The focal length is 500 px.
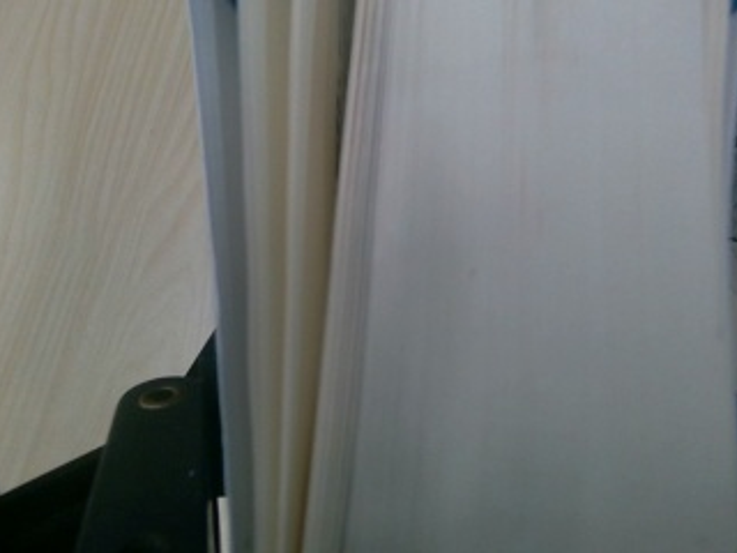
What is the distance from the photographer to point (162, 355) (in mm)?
274

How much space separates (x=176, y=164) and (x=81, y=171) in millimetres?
57

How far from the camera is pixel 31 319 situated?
0.275 m

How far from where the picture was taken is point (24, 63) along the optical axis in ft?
1.042

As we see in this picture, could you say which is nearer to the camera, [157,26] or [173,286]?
[173,286]

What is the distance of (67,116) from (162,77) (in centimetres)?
6.4

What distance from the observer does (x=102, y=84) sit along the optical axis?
317 millimetres

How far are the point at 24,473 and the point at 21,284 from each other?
104 mm

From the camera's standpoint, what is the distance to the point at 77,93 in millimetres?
314

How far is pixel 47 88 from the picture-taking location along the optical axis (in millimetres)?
314

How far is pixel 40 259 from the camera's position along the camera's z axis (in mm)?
285

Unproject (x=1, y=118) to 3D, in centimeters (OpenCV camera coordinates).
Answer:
(-23.2, -9.9, 30.6)

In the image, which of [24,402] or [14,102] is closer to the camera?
[24,402]

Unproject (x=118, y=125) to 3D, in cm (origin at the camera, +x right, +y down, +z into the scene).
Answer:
(-15.8, -9.5, 31.0)

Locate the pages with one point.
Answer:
[537, 277]

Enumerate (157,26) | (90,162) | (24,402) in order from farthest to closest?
(157,26), (90,162), (24,402)

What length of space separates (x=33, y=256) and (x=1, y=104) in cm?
10.8

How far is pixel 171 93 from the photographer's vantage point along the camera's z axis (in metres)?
0.318
